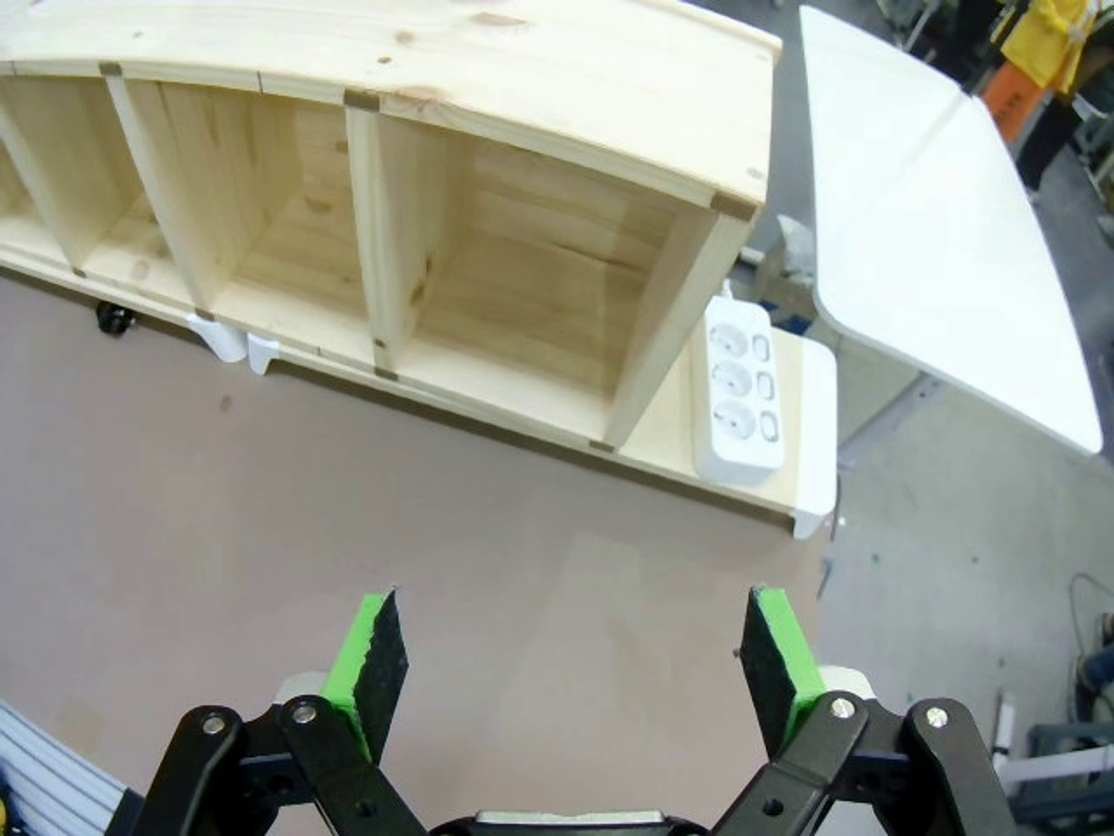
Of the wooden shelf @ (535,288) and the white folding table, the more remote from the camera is the white folding table.
